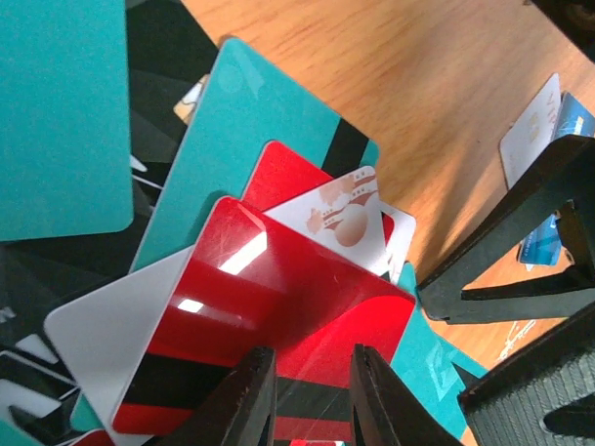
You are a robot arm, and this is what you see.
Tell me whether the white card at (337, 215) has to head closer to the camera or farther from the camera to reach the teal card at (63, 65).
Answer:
Closer
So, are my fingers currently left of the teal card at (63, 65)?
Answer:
No
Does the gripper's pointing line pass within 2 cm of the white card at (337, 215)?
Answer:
No
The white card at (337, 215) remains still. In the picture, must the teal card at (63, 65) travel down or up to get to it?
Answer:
Down
